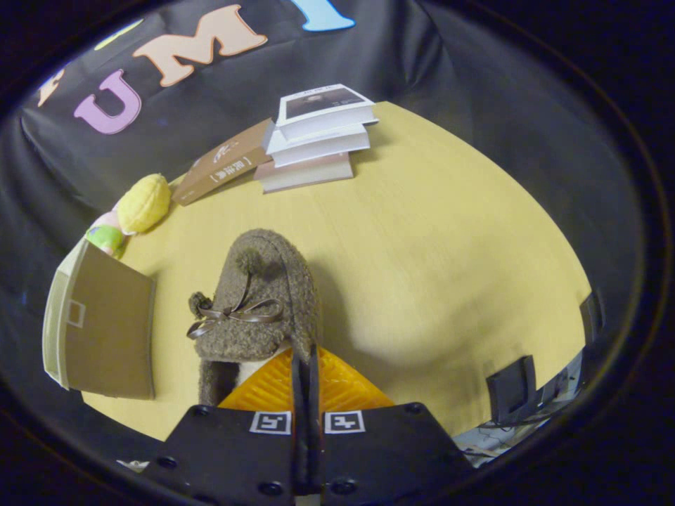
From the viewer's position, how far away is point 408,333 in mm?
229

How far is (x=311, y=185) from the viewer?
0.38 meters

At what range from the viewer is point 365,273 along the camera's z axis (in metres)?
0.28

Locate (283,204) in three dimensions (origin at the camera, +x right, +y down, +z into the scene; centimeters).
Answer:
(-9.0, -9.4, 37.2)

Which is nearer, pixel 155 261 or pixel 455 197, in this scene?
pixel 455 197

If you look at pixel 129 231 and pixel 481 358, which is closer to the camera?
pixel 481 358

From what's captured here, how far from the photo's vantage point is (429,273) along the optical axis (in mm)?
262

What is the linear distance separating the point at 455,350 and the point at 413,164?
33.1 centimetres

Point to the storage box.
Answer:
(103,327)

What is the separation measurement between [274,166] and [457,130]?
2.511 feet

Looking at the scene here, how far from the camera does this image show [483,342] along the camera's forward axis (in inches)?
7.90

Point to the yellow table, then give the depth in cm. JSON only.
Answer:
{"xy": [451, 267], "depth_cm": 25.9}

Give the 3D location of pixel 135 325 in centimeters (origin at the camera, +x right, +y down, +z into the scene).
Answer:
(-33.2, 13.7, 25.5)

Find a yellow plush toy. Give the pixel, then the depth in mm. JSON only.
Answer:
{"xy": [143, 202], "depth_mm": 395}

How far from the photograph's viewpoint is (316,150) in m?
0.35

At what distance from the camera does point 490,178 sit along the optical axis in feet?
1.04

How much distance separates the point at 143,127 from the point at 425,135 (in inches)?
35.45

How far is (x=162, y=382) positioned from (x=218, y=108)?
875 millimetres

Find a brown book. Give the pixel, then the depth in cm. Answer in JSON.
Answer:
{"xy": [222, 169], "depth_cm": 39.5}

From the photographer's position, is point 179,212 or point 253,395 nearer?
point 253,395

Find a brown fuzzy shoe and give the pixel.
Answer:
[261, 294]

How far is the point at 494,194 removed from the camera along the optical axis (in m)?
0.30
